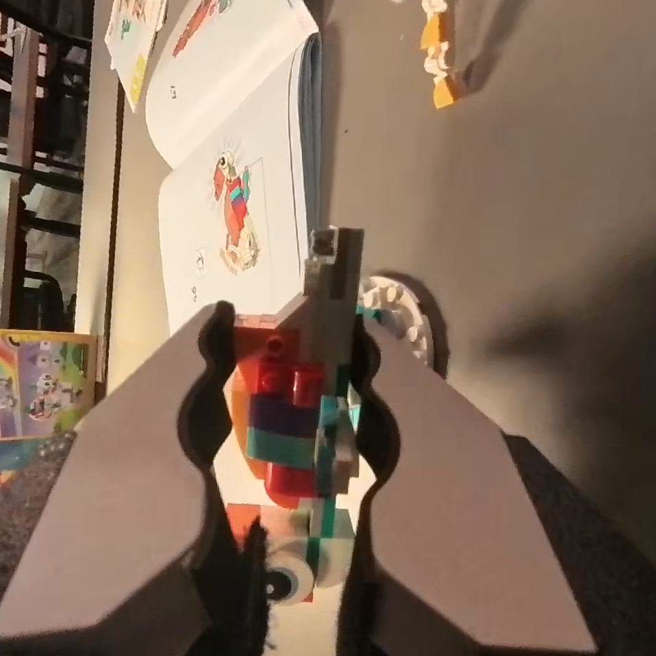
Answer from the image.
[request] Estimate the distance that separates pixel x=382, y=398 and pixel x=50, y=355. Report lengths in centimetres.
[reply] 51.0
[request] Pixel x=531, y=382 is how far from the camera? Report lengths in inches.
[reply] 6.0
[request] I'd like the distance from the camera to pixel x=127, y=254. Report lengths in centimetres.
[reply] 48.3
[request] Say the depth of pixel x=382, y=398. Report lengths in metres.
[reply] 0.102
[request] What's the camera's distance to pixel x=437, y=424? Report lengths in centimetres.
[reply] 9.7
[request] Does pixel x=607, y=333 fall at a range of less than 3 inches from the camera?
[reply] no
